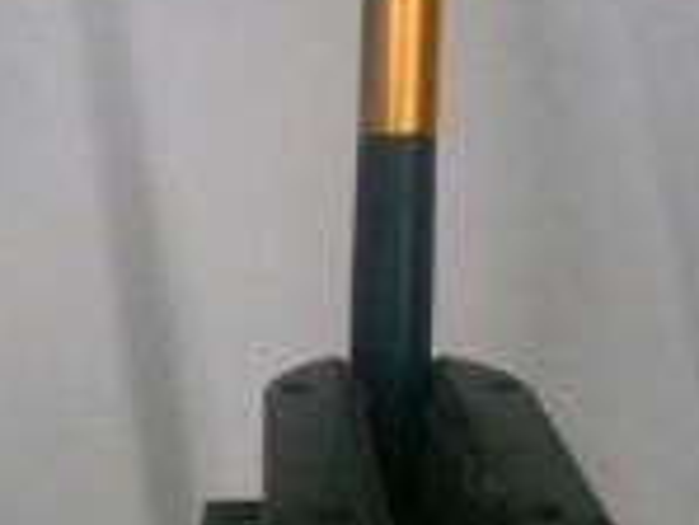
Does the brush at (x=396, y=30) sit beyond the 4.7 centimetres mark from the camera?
yes
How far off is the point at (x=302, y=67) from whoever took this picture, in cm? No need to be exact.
The depth is 18 centimetres.
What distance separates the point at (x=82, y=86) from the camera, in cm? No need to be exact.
Roughly 18 centimetres.
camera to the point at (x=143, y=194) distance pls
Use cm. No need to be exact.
18 centimetres, roughly.
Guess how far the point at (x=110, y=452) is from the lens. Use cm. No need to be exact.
17 centimetres.
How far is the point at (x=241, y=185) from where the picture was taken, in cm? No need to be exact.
I'd estimate 18 centimetres.
